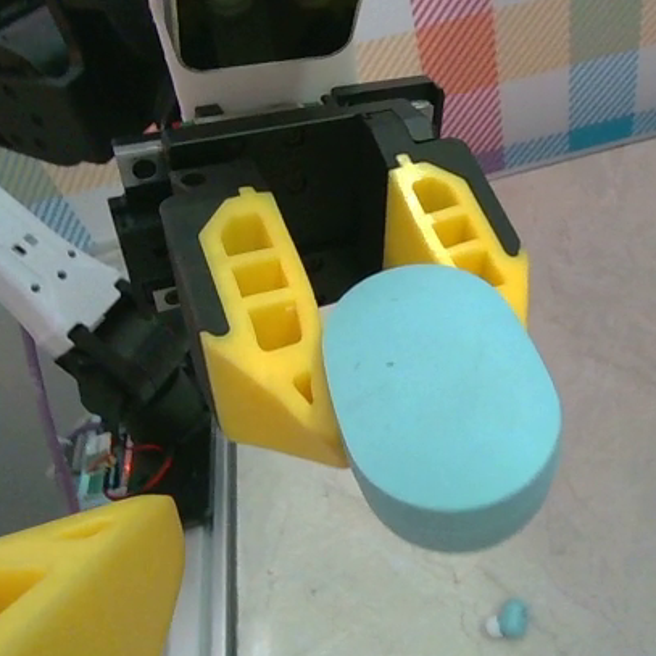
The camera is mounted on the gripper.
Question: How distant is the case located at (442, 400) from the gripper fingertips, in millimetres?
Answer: approximately 25 millimetres

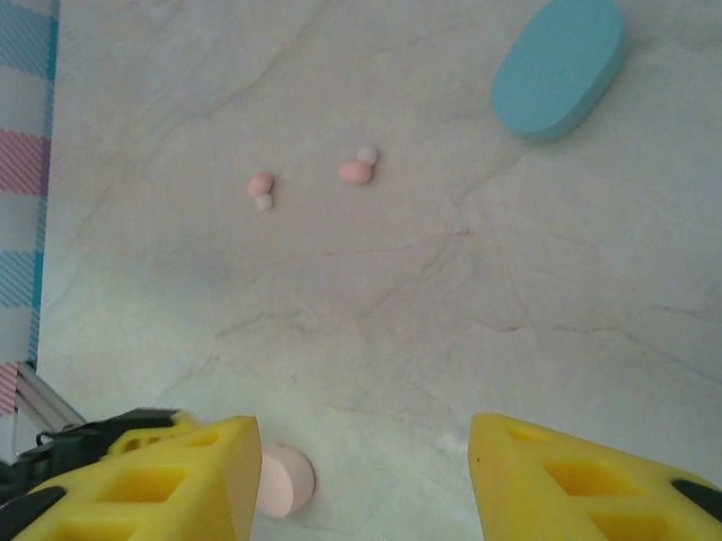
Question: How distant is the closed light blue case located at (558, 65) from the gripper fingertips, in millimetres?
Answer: approximately 171 millimetres

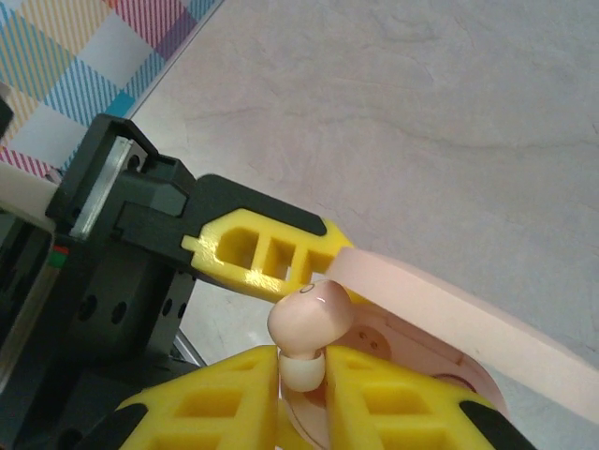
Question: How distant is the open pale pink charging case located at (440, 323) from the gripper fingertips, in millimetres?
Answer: approximately 42 millimetres

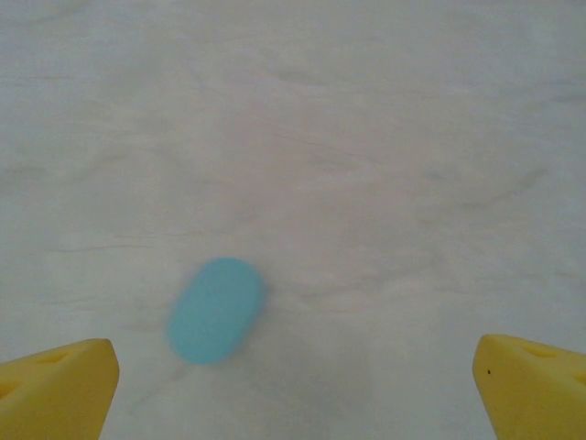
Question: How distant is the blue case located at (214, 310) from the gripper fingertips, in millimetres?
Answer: approximately 105 millimetres

